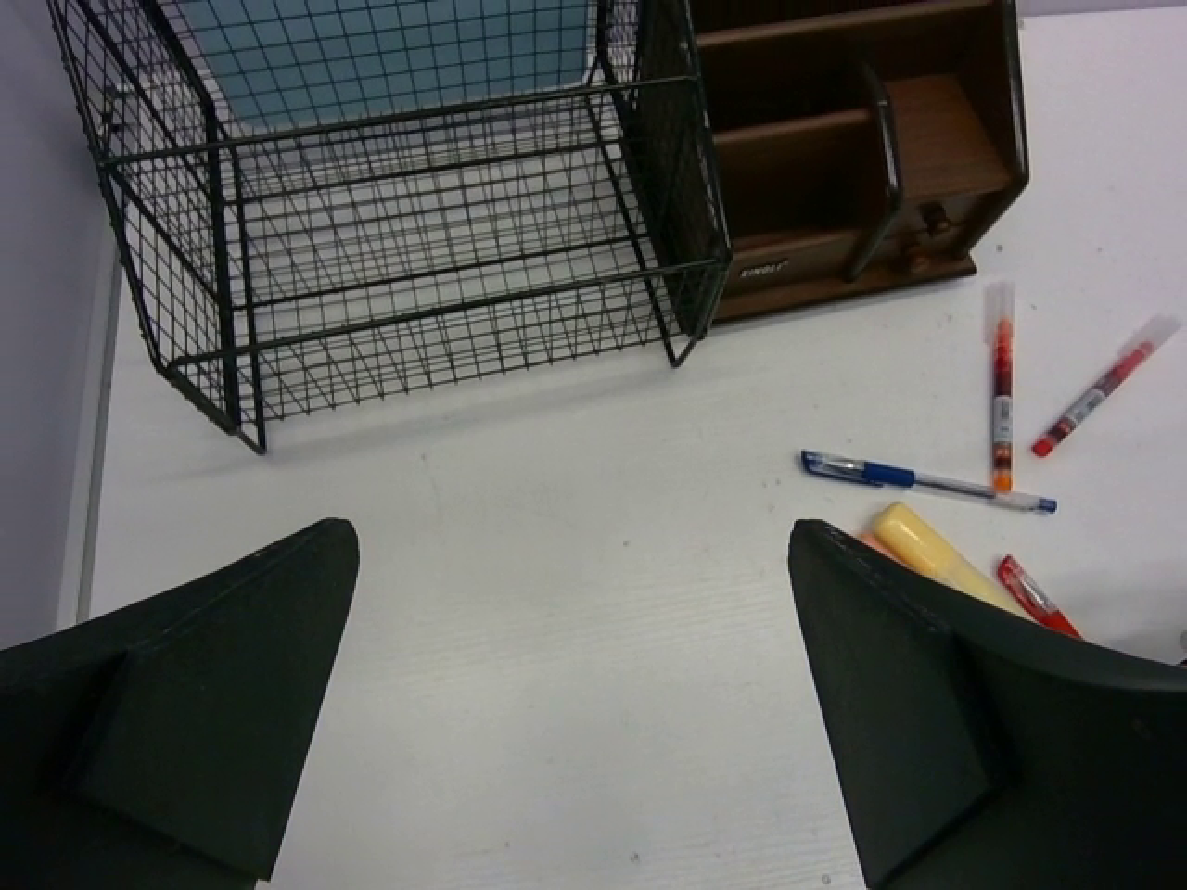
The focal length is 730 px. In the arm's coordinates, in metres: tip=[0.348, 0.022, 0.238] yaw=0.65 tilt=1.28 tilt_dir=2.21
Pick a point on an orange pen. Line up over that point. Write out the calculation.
Orange pen: at (1004, 382)
Where the gripper would land: (567, 668)
Gap right in the picture ~ 0.263 m
Gap up in the picture ~ 0.166 m
Picture right, in the arm's axes = (cos(yaw), sin(yaw)) = (cos(0.65), sin(0.65)) = (0.796, 0.605)
Picture up, in the arm's axes = (-sin(yaw), cos(yaw)) = (-0.605, 0.796)
Move = gap right * picture right + gap up * picture up = 0.263 * (0.796, 0.605) + 0.166 * (-0.605, 0.796) = (0.109, 0.291) m
Goal = tip + move = (0.348, 0.022) + (0.109, 0.291) = (0.457, 0.313) m
Length of the move = sqrt(0.109**2 + 0.291**2) = 0.311 m
Already lined up (within 0.02 m)? 0.311 >= 0.02, so no
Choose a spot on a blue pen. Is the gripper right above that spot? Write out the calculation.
Blue pen: at (928, 481)
Where the gripper would land: (567, 668)
Gap right in the picture ~ 0.207 m
Gap up in the picture ~ 0.104 m
Picture right, in the arm's axes = (cos(yaw), sin(yaw)) = (cos(0.65), sin(0.65)) = (0.796, 0.605)
Picture up, in the arm's axes = (-sin(yaw), cos(yaw)) = (-0.605, 0.796)
Move = gap right * picture right + gap up * picture up = 0.207 * (0.796, 0.605) + 0.104 * (-0.605, 0.796) = (0.102, 0.208) m
Goal = tip + move = (0.348, 0.022) + (0.102, 0.208) = (0.450, 0.230) m
Length of the move = sqrt(0.102**2 + 0.208**2) = 0.232 m
Lined up (within 0.02 m)? 0.232 >= 0.02, so no
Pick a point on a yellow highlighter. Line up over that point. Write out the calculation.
Yellow highlighter: at (935, 555)
Where the gripper would land: (567, 668)
Gap right in the picture ~ 0.197 m
Gap up in the picture ~ 0.058 m
Picture right, in the arm's axes = (cos(yaw), sin(yaw)) = (cos(0.65), sin(0.65)) = (0.796, 0.605)
Picture up, in the arm's axes = (-sin(yaw), cos(yaw)) = (-0.605, 0.796)
Move = gap right * picture right + gap up * picture up = 0.197 * (0.796, 0.605) + 0.058 * (-0.605, 0.796) = (0.122, 0.165) m
Goal = tip + move = (0.348, 0.022) + (0.122, 0.165) = (0.470, 0.187) m
Length of the move = sqrt(0.122**2 + 0.165**2) = 0.205 m
Already lined up (within 0.02 m)? 0.205 >= 0.02, so no
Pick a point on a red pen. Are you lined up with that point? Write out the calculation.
Red pen: at (1102, 388)
Where the gripper would land: (567, 668)
Gap right in the picture ~ 0.326 m
Gap up in the picture ~ 0.165 m
Picture right, in the arm's axes = (cos(yaw), sin(yaw)) = (cos(0.65), sin(0.65)) = (0.796, 0.605)
Picture up, in the arm's axes = (-sin(yaw), cos(yaw)) = (-0.605, 0.796)
Move = gap right * picture right + gap up * picture up = 0.326 * (0.796, 0.605) + 0.165 * (-0.605, 0.796) = (0.160, 0.329) m
Goal = tip + move = (0.348, 0.022) + (0.160, 0.329) = (0.508, 0.351) m
Length of the move = sqrt(0.160**2 + 0.329**2) = 0.366 m
Lined up (within 0.02 m)? 0.366 >= 0.02, so no
